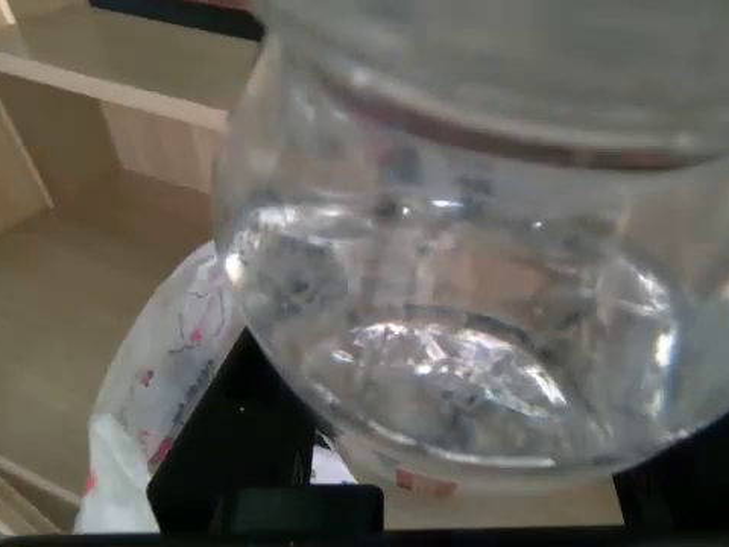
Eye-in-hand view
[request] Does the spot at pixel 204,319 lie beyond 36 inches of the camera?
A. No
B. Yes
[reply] A
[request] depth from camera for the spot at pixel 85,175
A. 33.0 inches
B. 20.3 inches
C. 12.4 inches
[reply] A
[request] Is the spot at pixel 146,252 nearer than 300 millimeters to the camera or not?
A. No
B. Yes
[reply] A
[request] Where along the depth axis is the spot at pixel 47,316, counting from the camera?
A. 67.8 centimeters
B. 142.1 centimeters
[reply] A
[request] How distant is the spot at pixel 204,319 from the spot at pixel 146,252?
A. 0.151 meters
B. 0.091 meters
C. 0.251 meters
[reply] C
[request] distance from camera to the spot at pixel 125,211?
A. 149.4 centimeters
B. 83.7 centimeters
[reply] B
